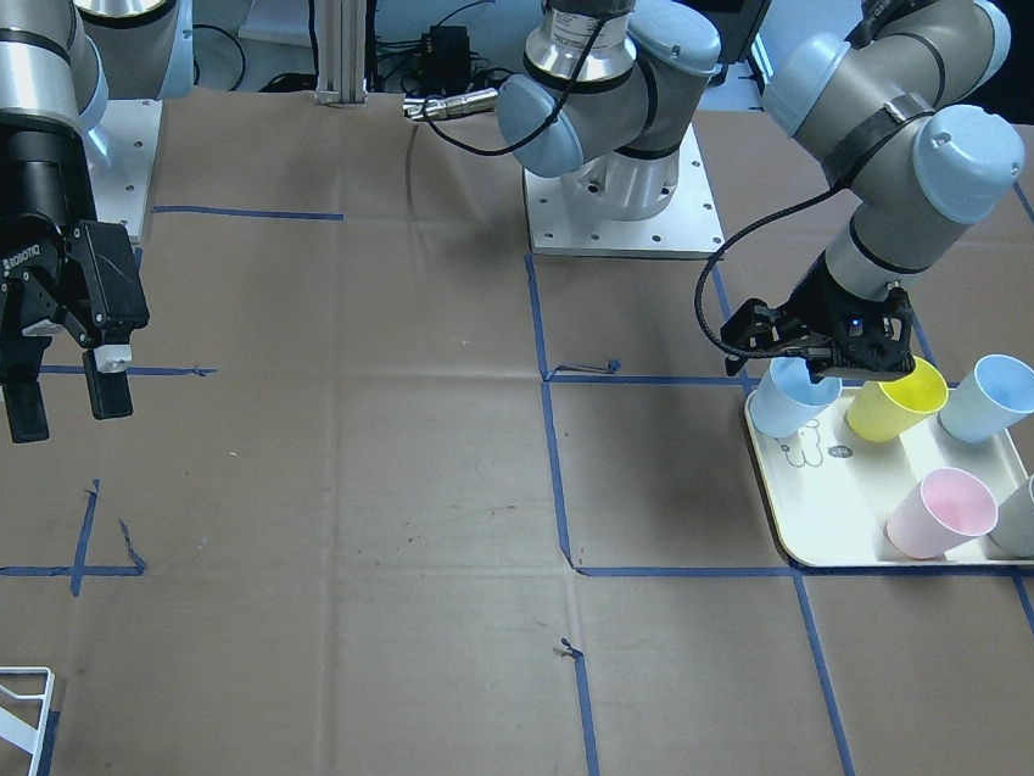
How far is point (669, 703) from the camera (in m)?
0.803
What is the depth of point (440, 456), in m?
0.924
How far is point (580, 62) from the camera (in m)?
0.853
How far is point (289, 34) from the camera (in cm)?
229.5
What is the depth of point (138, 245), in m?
1.049
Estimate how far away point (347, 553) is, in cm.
86.2
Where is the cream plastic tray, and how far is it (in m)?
(832, 492), 0.921 m
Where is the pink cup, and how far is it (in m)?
(948, 509), 0.880 m
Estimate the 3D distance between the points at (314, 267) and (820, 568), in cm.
66.4
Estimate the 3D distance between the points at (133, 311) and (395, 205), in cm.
69.9
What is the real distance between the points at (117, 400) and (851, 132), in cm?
57.9
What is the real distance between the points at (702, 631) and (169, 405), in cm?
60.8
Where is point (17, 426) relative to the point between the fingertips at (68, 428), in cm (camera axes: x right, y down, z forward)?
-4.0, -0.1, 2.1
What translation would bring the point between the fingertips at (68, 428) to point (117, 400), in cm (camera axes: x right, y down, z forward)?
4.1, -1.5, -3.5
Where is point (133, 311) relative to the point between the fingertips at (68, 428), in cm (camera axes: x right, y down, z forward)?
5.0, -6.3, -3.8
